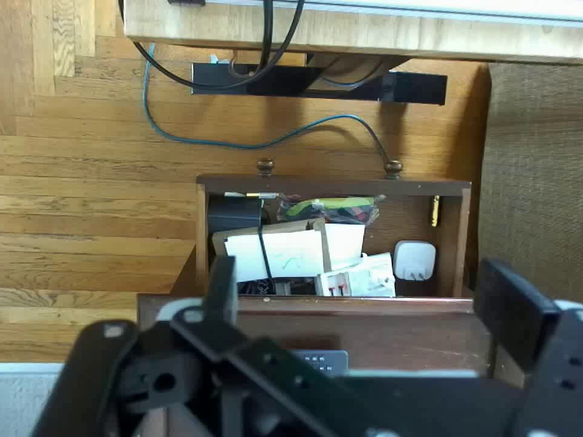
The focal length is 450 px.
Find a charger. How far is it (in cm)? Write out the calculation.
Position in the image: (414, 260)
Edges: (392, 260), (435, 261)
Size in the image = sqrt((435 - 392)^2 + (261 - 260)^2) = 43 px
Physical size ≈ 6.6 cm
Depth = focal length * physical size / size in the image = 450 * 6.6 / 43 = 69.1 cm
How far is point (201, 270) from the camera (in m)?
0.627
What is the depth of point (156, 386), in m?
0.114
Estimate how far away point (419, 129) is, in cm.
121.1
